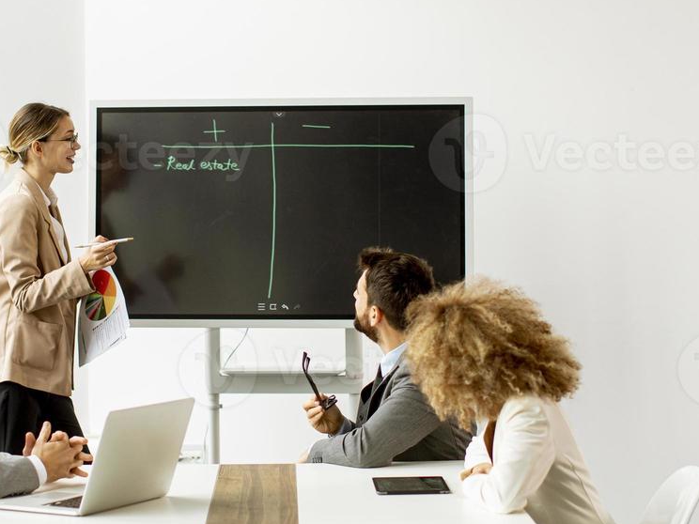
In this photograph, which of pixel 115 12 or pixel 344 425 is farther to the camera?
pixel 115 12

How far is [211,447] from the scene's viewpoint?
3759 millimetres

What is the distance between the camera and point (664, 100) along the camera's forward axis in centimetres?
416

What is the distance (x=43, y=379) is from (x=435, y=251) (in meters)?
1.41

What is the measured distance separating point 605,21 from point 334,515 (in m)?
2.57

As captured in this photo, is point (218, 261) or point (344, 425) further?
point (218, 261)

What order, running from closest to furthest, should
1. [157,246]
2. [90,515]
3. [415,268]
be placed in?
[90,515]
[415,268]
[157,246]

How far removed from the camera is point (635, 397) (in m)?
4.21

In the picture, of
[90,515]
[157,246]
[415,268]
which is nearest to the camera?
[90,515]

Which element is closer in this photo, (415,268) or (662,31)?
(415,268)

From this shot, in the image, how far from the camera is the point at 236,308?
373cm

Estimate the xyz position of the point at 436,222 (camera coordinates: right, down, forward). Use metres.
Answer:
(0.31, -0.14, 3.75)

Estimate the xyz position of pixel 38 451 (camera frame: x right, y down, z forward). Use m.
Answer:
(-0.75, 0.46, 2.52)

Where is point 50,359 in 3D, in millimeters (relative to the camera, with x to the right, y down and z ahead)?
(-958, 311, 3336)

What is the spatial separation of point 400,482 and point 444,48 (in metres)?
2.06

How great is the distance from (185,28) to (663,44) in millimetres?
1885

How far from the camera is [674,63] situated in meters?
4.15

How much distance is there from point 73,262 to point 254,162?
780mm

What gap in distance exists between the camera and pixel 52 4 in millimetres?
4262

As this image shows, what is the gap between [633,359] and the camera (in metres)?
4.20

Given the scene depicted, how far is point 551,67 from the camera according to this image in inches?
163

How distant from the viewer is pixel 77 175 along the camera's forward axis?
430cm

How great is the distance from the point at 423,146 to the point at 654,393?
138cm
